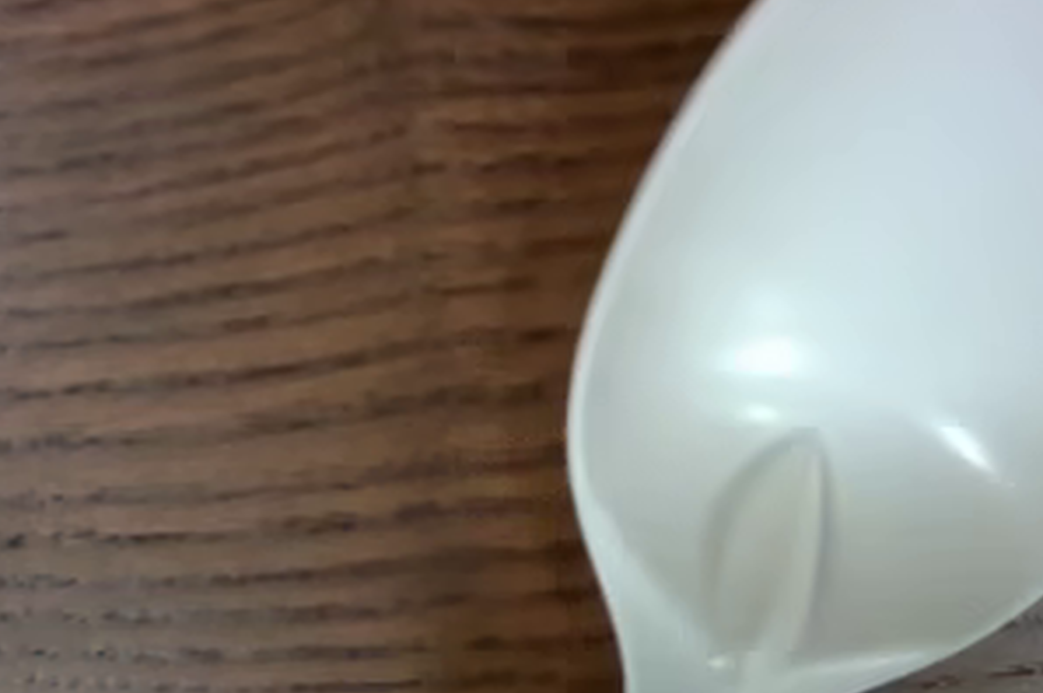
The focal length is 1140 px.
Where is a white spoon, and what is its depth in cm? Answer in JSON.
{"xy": [974, 197], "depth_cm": 7.2}
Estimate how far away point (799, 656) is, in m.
0.088
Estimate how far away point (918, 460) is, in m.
0.080
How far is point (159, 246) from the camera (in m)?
0.079
